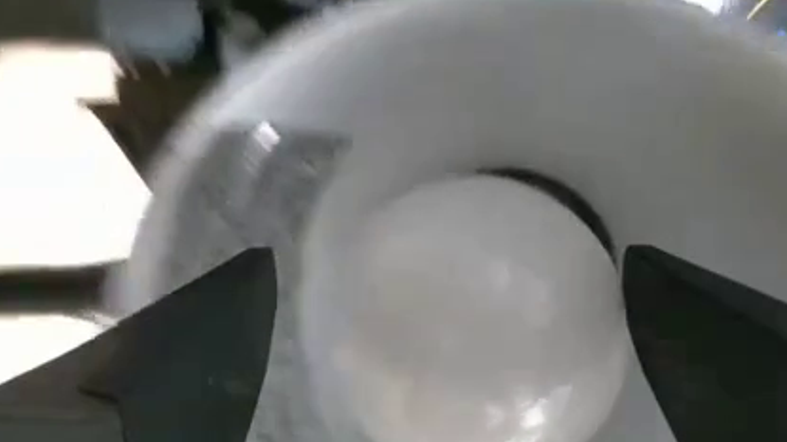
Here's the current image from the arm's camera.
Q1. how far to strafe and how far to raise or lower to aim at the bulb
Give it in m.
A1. 0.007 m right, 0.022 m down

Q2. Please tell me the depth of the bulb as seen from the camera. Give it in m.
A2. 0.122 m

